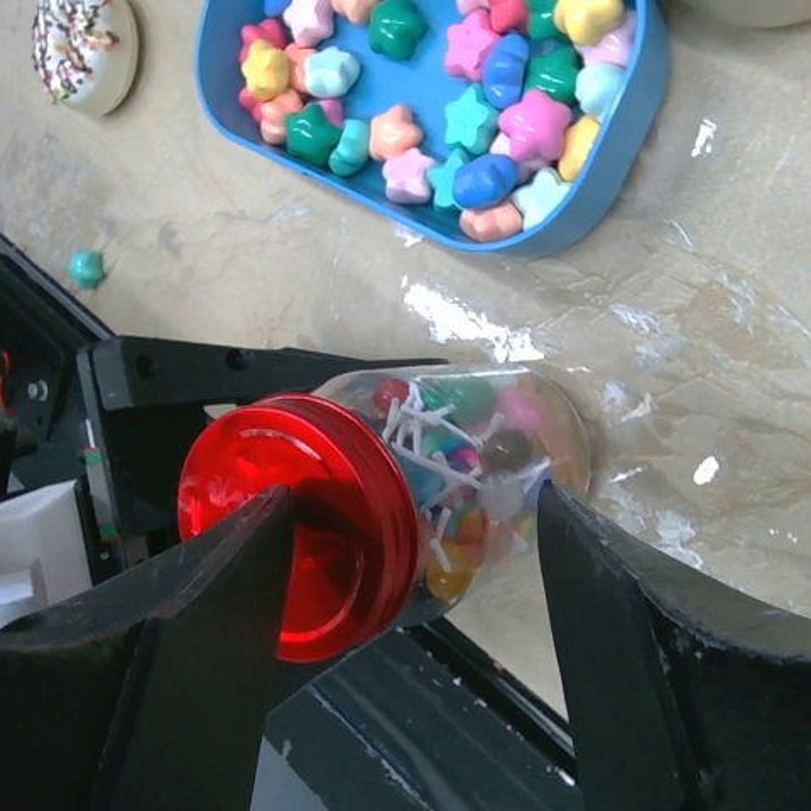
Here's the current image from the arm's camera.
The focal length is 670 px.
Must the end effector translate rightward to align with the red lid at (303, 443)?
Options: Yes | No
Answer: No
In gripper-forward terms, how far away is the blue tray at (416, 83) from the tips?
Options: 19cm | 37cm
Answer: 19cm
How far back from the lens is the red lid?
Options: 23cm | 15cm | 9cm | 6cm
Answer: 15cm
